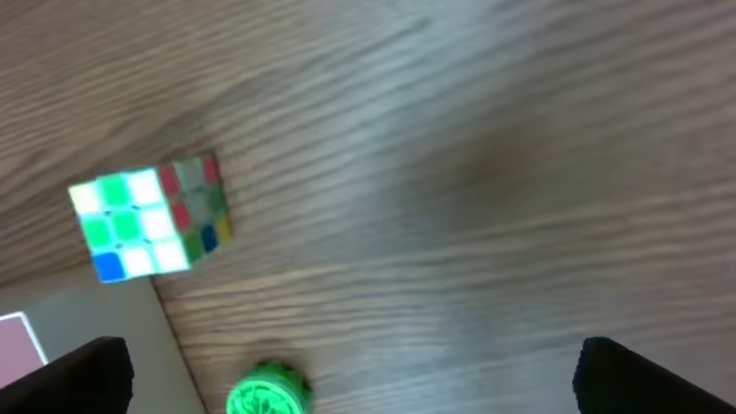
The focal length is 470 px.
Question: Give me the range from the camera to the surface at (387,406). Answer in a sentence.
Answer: From the viewpoint of this photo, the surface at (387,406) is 306 mm away.

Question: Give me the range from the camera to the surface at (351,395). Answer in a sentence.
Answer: From the viewpoint of this photo, the surface at (351,395) is 309 mm away.

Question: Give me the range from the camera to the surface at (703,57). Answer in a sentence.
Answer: From the viewpoint of this photo, the surface at (703,57) is 229 mm away.

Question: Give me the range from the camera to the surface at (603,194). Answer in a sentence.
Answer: From the viewpoint of this photo, the surface at (603,194) is 252 mm away.

